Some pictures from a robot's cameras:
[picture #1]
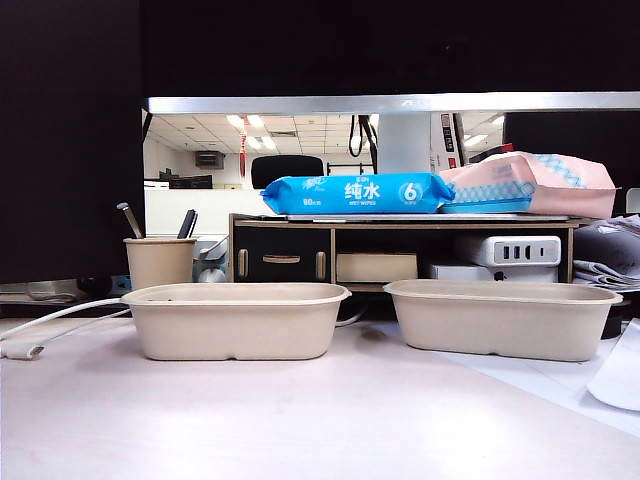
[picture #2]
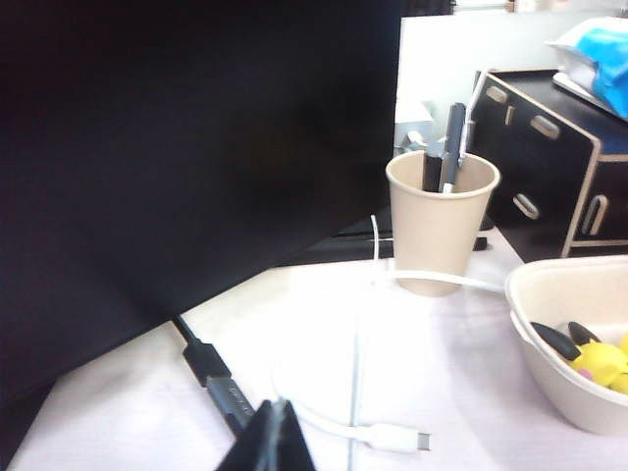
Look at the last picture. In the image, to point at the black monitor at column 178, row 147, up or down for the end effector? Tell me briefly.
Up, in its own frame.
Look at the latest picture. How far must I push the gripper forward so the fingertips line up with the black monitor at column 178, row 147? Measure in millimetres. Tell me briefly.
143 millimetres or so.
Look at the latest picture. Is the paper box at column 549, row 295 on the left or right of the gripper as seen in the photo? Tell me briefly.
Right.
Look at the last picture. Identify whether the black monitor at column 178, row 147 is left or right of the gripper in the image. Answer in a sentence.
It's left for the black monitor at column 178, row 147.
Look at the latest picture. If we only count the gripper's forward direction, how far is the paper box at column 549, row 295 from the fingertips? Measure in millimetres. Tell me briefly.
Around 173 millimetres to go.
